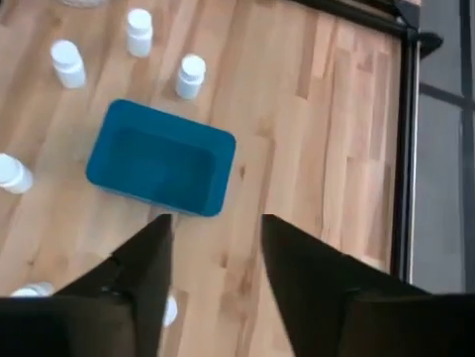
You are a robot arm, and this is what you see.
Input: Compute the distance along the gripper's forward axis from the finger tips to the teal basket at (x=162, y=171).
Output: approx. 37.2 centimeters
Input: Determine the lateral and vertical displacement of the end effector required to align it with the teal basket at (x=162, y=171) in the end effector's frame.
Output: 5.9 centimeters to the left, 11.0 centimeters down
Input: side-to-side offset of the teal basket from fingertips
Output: 5.9 centimeters to the left
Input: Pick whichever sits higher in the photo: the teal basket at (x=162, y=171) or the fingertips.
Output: the teal basket at (x=162, y=171)
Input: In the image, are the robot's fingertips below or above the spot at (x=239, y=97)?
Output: below
